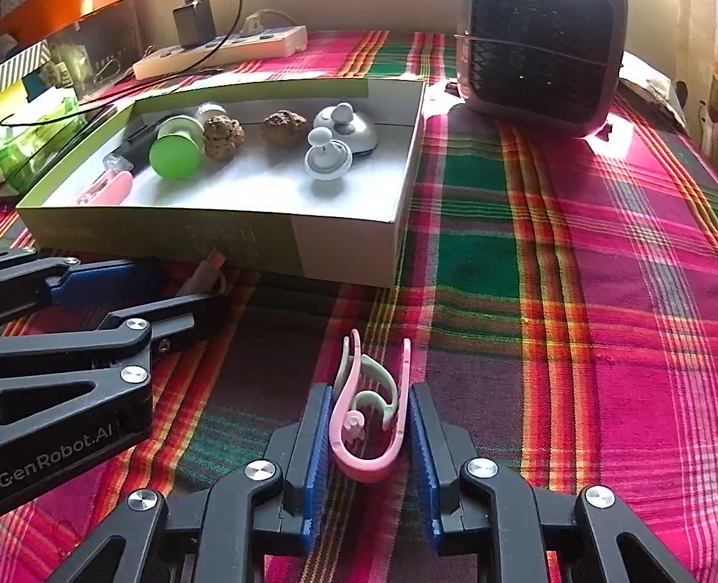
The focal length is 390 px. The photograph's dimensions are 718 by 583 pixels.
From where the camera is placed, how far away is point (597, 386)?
124mm

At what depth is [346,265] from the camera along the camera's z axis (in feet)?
0.502

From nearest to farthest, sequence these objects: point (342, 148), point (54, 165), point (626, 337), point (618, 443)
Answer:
point (618, 443) → point (626, 337) → point (342, 148) → point (54, 165)

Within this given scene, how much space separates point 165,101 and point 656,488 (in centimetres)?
38.0

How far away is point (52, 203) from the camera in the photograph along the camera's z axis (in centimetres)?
20.3

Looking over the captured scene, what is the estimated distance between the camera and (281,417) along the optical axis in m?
0.127

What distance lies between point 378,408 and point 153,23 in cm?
76.6

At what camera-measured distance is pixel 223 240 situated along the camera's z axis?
15.5 cm

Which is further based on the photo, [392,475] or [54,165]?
[54,165]

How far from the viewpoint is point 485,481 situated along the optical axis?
0.072 metres

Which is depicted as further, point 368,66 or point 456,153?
point 368,66

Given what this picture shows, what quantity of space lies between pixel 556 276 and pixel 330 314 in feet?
0.330

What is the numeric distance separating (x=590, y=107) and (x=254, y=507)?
0.280 m

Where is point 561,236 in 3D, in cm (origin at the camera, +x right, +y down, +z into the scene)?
(10.0, -2.8, 17.4)

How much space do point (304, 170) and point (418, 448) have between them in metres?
0.176

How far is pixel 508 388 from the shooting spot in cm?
12.8

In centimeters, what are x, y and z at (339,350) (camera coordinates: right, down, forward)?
(-0.7, 2.2, 14.3)

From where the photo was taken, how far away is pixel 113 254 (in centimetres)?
18.4

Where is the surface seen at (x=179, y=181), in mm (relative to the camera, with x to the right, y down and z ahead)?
(-115, -71, 225)

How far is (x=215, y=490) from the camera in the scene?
7.0 centimetres

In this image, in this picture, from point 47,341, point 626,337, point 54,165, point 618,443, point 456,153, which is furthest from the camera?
point 54,165

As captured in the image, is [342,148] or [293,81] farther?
[293,81]

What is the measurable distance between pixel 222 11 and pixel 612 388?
704 mm
